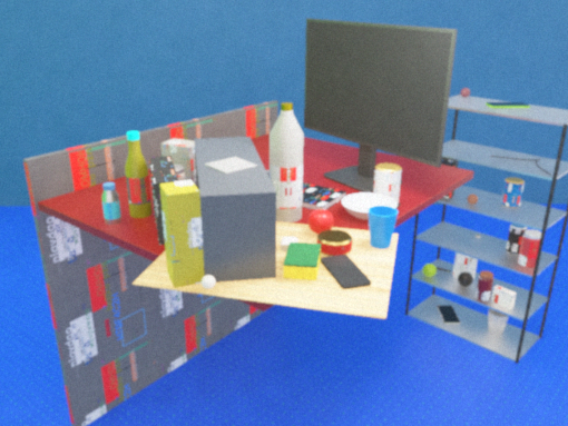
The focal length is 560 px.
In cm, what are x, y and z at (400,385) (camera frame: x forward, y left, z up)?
(221.8, -45.9, -68.1)

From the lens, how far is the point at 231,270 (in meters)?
1.20

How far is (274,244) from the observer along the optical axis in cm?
119.3

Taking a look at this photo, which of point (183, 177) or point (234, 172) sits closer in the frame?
point (234, 172)

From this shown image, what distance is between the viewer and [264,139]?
7.605 ft

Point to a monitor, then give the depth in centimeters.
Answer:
(379, 91), 169.6 centimeters

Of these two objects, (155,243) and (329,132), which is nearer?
(155,243)

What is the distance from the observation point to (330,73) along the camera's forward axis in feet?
6.06

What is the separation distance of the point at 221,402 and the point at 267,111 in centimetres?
118.2

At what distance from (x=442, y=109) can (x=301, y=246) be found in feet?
1.90

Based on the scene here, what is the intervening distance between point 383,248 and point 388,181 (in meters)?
0.30

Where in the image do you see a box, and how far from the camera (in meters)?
(183, 233), 1.141 meters

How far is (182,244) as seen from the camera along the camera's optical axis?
3.770 feet

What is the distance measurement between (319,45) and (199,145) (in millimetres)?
628

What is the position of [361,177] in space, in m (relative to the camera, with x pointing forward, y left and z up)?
(1.841, -0.252, 0.116)

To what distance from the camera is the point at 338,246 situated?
1.31 m

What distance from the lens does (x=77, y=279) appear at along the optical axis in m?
1.82

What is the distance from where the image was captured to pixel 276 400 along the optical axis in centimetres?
212.7

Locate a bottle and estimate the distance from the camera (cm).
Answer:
(137, 179), 149.7 cm

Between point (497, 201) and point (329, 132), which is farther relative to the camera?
point (497, 201)
